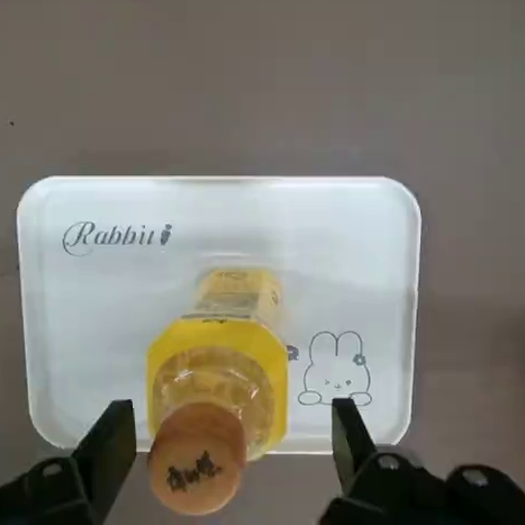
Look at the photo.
The distance separating the orange cap from the fingertips is 1.1 inches.
